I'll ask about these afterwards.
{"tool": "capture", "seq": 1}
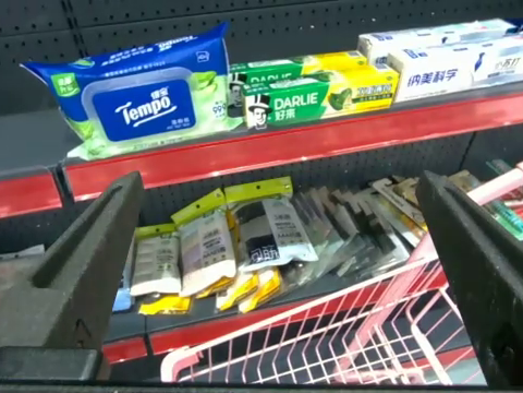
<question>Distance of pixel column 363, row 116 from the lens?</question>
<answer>Its depth is about 46.6 cm.</answer>
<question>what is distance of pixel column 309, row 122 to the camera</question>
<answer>Looks like 45.3 cm.</answer>
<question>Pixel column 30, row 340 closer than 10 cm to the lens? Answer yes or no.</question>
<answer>yes</answer>
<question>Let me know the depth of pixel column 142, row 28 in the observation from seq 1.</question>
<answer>The depth is 58.6 cm.</answer>
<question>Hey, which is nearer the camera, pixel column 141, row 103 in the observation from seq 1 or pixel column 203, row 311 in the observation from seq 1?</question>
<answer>That would be pixel column 141, row 103 in the observation from seq 1.</answer>
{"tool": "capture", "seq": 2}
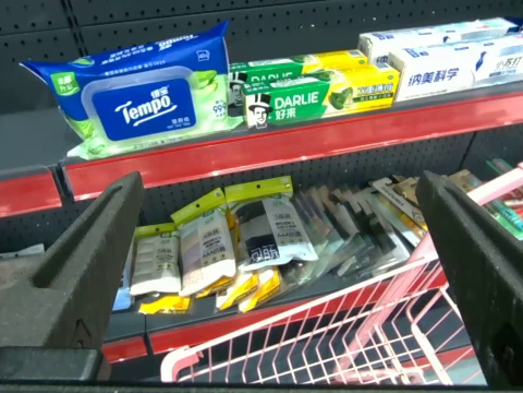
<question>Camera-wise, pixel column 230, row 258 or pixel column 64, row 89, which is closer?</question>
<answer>Pixel column 64, row 89 is nearer.</answer>
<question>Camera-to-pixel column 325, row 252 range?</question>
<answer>78.5 cm from the camera.</answer>
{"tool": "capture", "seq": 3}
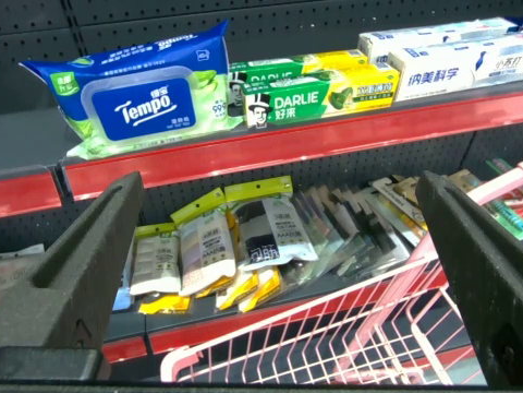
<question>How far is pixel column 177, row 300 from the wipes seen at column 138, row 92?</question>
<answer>About 49.8 cm apart.</answer>
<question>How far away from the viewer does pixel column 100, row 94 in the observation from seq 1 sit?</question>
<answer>Maybe 34.8 cm.</answer>
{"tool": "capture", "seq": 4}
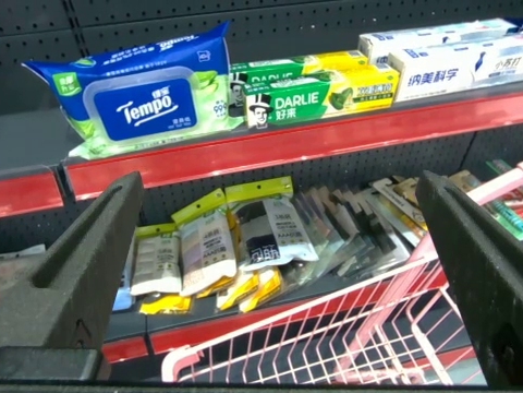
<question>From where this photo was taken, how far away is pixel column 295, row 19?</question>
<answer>It's roughly 65.1 cm from the lens.</answer>
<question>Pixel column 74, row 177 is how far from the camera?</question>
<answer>39.1 cm from the camera.</answer>
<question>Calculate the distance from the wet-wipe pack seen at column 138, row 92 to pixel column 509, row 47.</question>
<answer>Around 48.3 cm, point to point.</answer>
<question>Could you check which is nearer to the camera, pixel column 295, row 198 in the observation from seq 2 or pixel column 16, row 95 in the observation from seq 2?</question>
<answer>Pretty sure it's pixel column 16, row 95 in the observation from seq 2.</answer>
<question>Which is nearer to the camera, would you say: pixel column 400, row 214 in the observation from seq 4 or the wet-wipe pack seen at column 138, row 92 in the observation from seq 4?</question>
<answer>the wet-wipe pack seen at column 138, row 92 in the observation from seq 4</answer>
